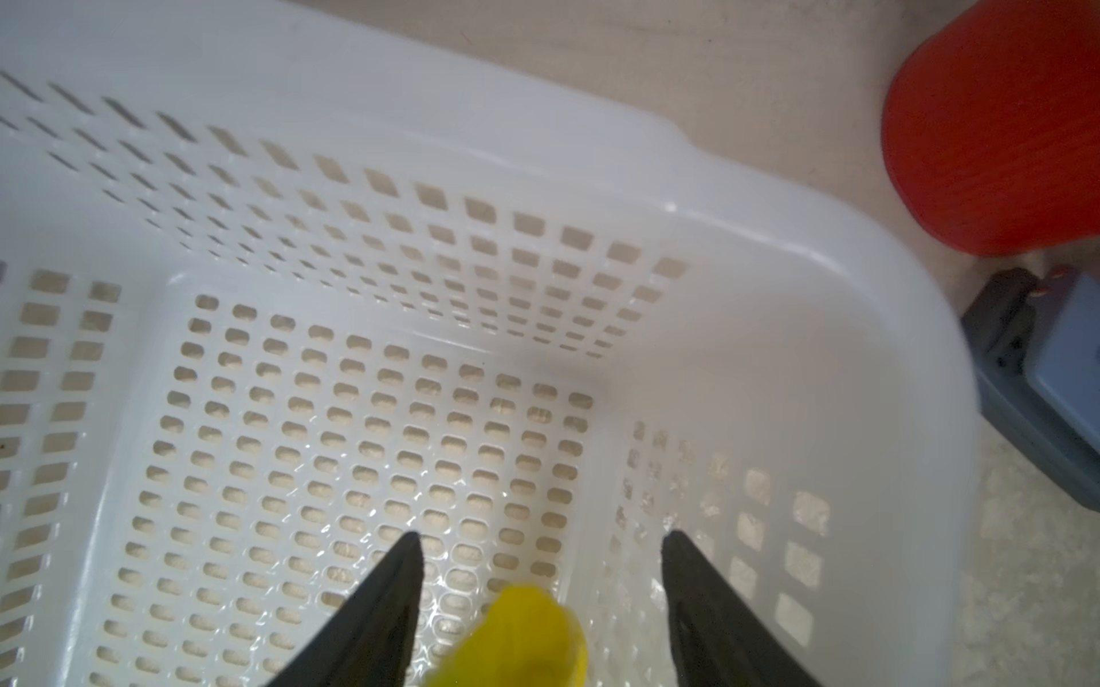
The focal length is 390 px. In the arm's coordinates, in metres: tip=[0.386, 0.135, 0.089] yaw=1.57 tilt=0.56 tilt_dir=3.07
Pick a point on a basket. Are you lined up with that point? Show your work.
Basket: at (387, 289)
Going straight down, the gripper lands at: (538, 481)
Gap right in the image ≈ -0.060 m
Gap up in the image ≈ 0.073 m
Image right, in the arm's axes = (cos(yaw), sin(yaw)) = (cos(1.57), sin(1.57)) = (0.001, 1.000)
Image up, in the arm's axes = (-sin(yaw), cos(yaw)) = (-1.000, 0.001)
Move = gap right × image right + gap up × image up = -0.060 × (0.001, 1.000) + 0.073 × (-1.000, 0.001) = (-0.073, -0.060) m
Target = tip + move = (0.386, 0.135) + (-0.073, -0.060) = (0.313, 0.075) m
Length of the move = √((-0.073)² + (-0.060)²) = 0.094 m
Lined up (within 0.02 m)? 0.094 ≥ 0.02, so no
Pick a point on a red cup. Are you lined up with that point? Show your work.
Red cup: at (991, 113)
Going straight down, the gripper lands at: (538, 481)
Gap right in the image ≈ 0.164 m
Gap up in the image ≈ 0.134 m
Image right, in the arm's axes = (cos(yaw), sin(yaw)) = (cos(1.57), sin(1.57)) = (0.001, 1.000)
Image up, in the arm's axes = (-sin(yaw), cos(yaw)) = (-1.000, 0.001)
Move = gap right × image right + gap up × image up = 0.164 × (0.001, 1.000) + 0.134 × (-1.000, 0.001) = (-0.134, 0.164) m
Target = tip + move = (0.386, 0.135) + (-0.134, 0.164) = (0.252, 0.299) m
Length of the move = √((-0.134)² + 0.164²) = 0.212 m
Lined up (within 0.02 m)? 0.212 ≥ 0.02, so no
